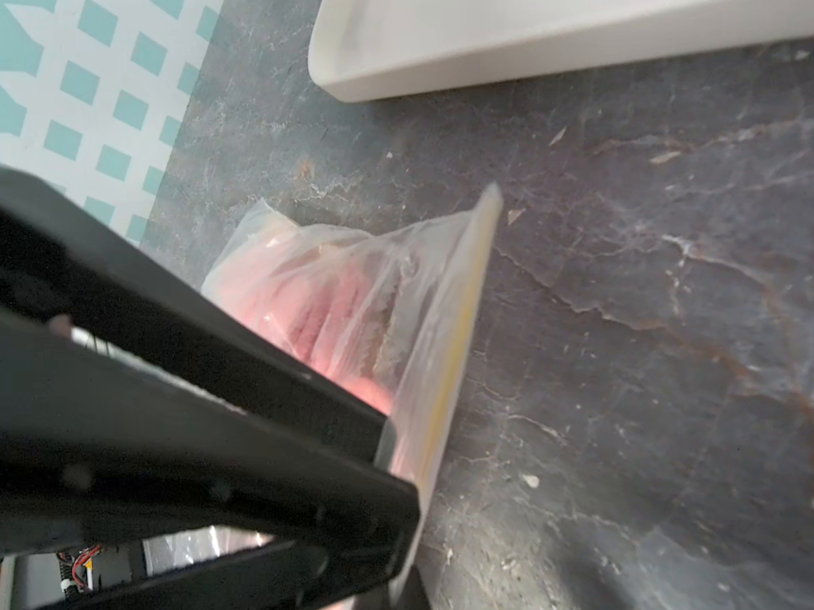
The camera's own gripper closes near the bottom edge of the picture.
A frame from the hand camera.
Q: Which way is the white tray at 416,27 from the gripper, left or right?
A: That's right.
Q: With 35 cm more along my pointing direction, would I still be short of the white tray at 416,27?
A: No
